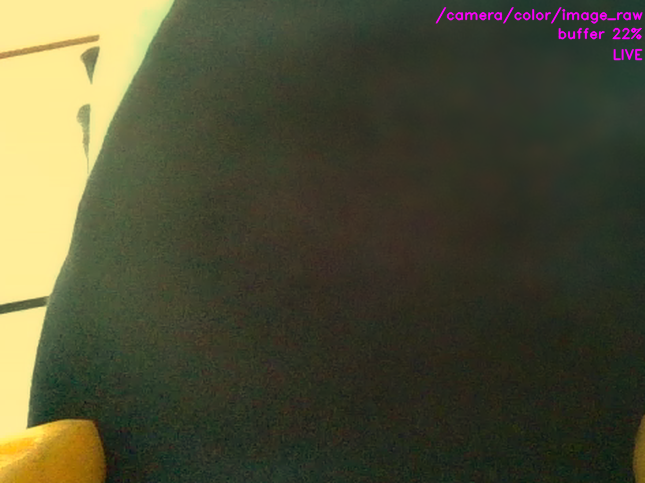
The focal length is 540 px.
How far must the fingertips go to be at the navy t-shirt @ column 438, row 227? It's 43mm.
